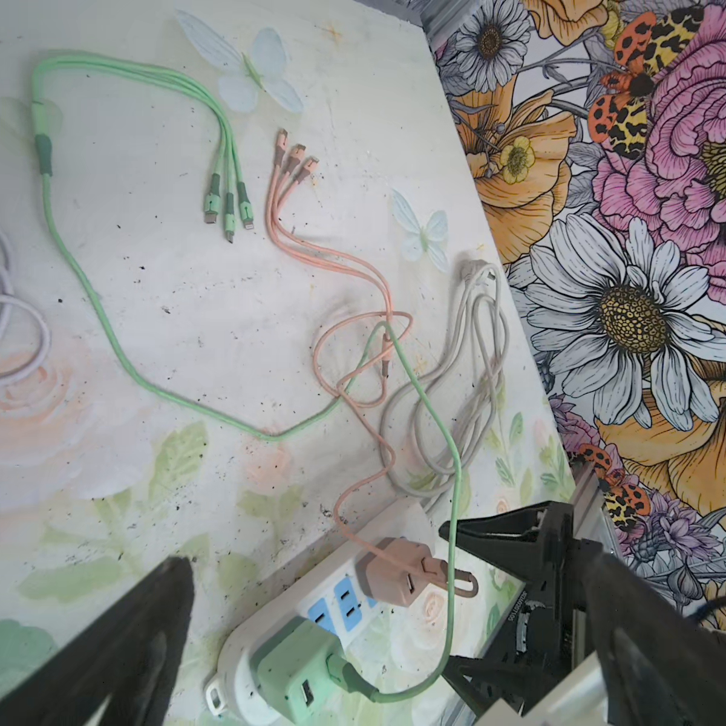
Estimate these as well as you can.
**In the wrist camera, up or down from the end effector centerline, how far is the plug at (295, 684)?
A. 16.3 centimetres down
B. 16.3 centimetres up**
A.

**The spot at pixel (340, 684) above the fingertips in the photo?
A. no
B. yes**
A.

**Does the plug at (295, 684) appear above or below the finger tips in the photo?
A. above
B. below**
B.

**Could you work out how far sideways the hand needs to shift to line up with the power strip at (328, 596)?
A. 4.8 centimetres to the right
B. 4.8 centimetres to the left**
B.

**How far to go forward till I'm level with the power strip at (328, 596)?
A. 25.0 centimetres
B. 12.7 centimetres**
B.

